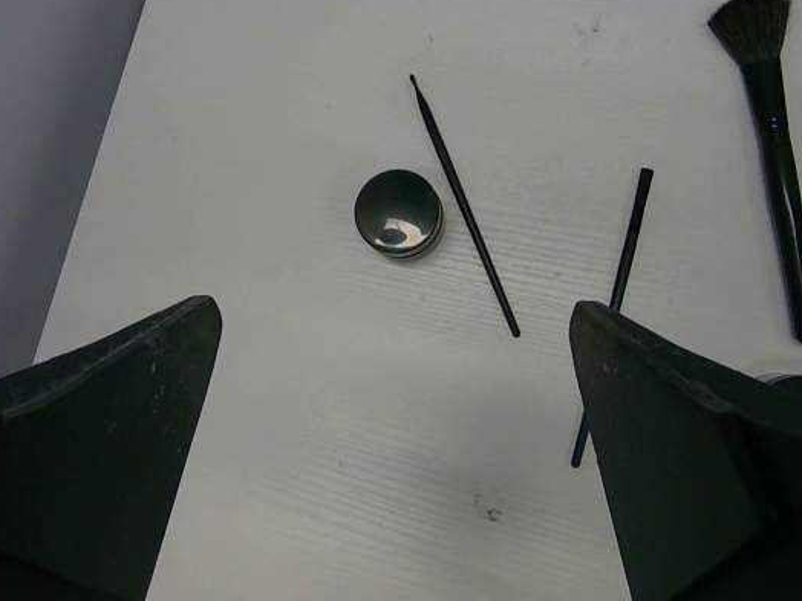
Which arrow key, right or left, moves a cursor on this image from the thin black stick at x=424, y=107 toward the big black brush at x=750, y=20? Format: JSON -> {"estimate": "right"}
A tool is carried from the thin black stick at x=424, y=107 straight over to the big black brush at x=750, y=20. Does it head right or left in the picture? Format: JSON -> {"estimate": "right"}
